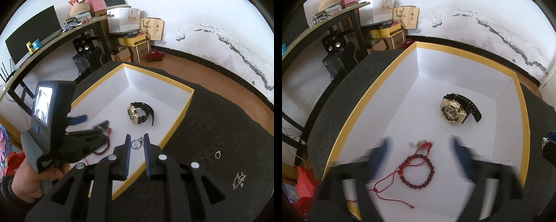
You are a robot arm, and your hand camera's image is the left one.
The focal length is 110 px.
Tell me how far it is between the black table at (222, 128) and pixel (153, 128).
Answer:
23.1 centimeters or so.
the depth at the black table at (222, 128)?
Answer:
It's roughly 25.3 centimeters from the lens.
Can you tell me whether pixel (86, 35) or pixel (197, 68) is closer to the camera?
Answer:
Going with pixel (86, 35).
How much larger is the depth of pixel (81, 35) than that of pixel (120, 115)?
Answer:
Close to 49.6 centimeters.
What depth would a depth sensor at the camera report for pixel (153, 128)?
Answer:
It's 29.2 centimeters away.
What's the camera's distance to pixel (147, 122)?
Answer:
Around 30.5 centimeters.
